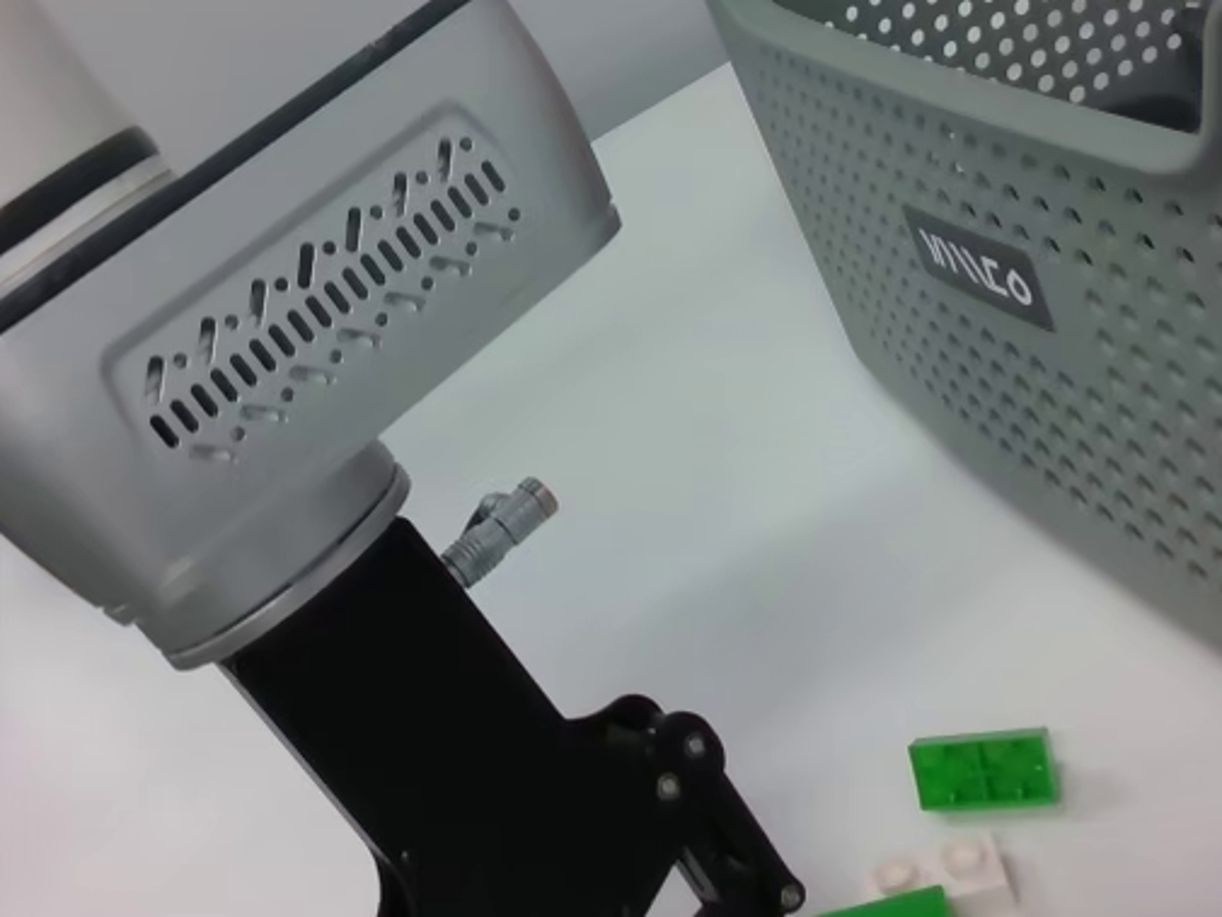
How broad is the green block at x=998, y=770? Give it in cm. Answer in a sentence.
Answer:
The span of the green block at x=998, y=770 from edge to edge is 1.8 centimetres.
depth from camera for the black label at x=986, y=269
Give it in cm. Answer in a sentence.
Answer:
Looking through the camera, the black label at x=986, y=269 is about 35.0 centimetres away.
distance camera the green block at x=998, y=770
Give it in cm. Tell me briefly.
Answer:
The depth of the green block at x=998, y=770 is 35.2 centimetres.
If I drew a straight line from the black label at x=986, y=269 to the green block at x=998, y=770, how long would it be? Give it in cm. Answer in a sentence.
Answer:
The straight-line distance between the black label at x=986, y=269 and the green block at x=998, y=770 is 12.0 centimetres.
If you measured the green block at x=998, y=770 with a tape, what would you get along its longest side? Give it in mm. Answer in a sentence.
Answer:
The maximum extent of the green block at x=998, y=770 is roughly 33 millimetres.
